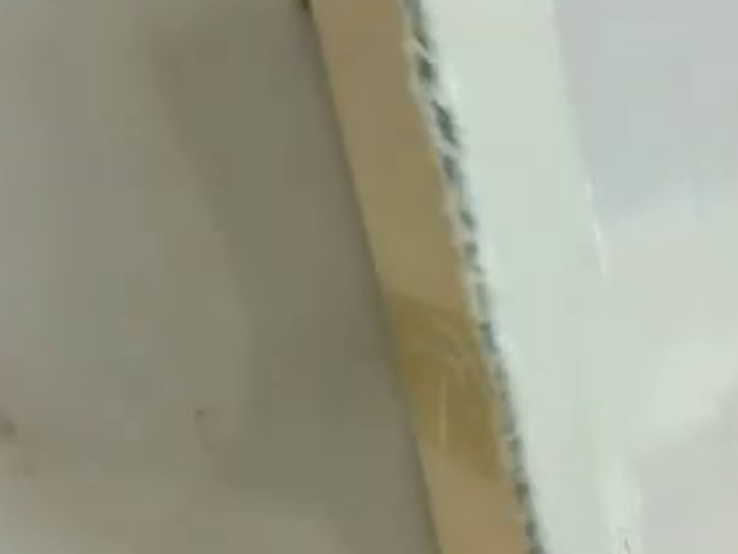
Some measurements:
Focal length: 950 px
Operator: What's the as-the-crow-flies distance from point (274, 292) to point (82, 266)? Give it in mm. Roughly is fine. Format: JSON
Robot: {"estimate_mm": 55}
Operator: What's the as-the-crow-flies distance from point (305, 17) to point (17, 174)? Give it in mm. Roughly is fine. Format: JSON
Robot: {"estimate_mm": 93}
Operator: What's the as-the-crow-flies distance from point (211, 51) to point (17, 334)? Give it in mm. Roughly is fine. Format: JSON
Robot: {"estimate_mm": 94}
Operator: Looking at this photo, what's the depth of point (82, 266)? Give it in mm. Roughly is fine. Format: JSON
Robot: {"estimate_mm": 245}
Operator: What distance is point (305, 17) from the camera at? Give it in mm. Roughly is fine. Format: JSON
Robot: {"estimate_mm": 269}
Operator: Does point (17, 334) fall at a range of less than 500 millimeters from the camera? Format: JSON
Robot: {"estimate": true}
